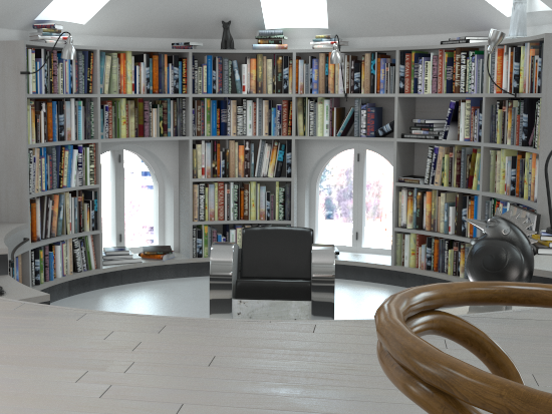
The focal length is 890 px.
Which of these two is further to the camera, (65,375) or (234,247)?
(234,247)

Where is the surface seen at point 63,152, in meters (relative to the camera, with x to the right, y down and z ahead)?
(-1.71, -0.44, 7.06)

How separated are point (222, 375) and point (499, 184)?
4.40 meters

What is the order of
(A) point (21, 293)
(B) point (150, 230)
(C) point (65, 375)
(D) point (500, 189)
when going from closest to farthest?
(C) point (65, 375) → (A) point (21, 293) → (D) point (500, 189) → (B) point (150, 230)

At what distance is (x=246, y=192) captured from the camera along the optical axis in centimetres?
814

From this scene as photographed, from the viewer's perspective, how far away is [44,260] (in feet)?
22.8

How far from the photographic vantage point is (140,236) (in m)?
27.5

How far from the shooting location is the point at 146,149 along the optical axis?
26.7 ft

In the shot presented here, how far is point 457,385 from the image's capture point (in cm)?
79

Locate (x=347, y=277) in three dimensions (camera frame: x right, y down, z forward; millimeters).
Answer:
(639, 631, 8075)

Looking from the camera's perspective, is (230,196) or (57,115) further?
(230,196)

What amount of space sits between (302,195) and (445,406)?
763 cm

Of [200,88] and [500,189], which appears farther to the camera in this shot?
[200,88]

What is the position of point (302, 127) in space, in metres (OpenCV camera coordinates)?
(0.24, -0.72, 8.09)

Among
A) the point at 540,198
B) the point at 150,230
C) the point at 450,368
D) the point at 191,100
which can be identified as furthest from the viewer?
the point at 150,230

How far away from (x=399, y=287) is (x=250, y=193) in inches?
62.2

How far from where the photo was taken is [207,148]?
8.01m

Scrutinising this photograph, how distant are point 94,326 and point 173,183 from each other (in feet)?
15.3

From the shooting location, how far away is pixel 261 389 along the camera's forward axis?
9.59 feet

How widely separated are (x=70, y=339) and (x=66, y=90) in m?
3.97

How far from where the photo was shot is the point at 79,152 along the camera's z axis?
7.23 meters

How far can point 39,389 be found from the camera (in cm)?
287

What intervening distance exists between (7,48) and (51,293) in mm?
1954
